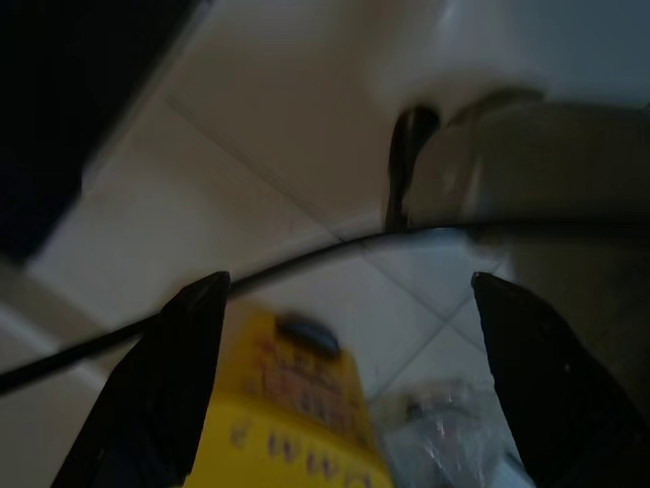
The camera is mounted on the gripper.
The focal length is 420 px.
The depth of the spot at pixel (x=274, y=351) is 0.540 meters.
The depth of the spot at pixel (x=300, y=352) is 0.569 meters.
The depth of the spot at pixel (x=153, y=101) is 0.569 meters.
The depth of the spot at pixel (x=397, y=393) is 0.684 meters.
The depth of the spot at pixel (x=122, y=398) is 0.069 meters.
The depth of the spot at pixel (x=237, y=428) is 0.411 meters.
